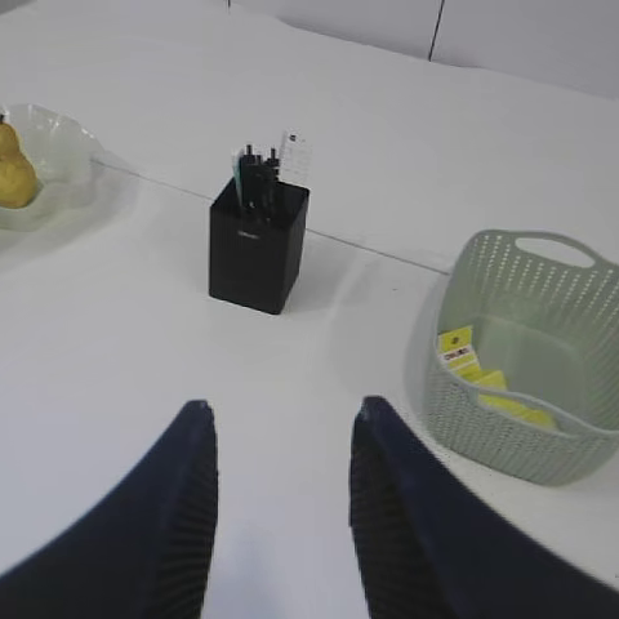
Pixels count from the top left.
What distance along the pointing axis separates the jaws from the holder at (254,252) (mm)? -> about 424 mm
From the wrist camera, does the holder at (254,252) show up left or right of the gripper? -> left
